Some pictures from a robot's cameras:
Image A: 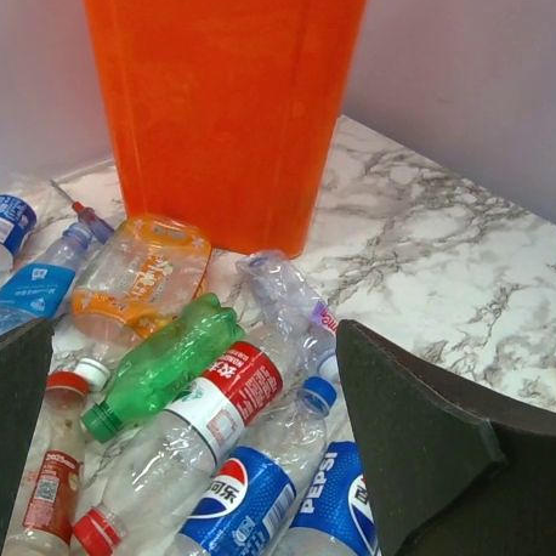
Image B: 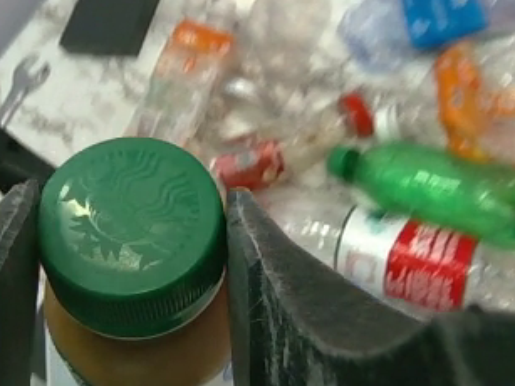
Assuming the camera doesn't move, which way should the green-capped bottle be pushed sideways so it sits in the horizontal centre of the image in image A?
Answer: Right.
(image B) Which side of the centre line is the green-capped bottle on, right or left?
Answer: Right.
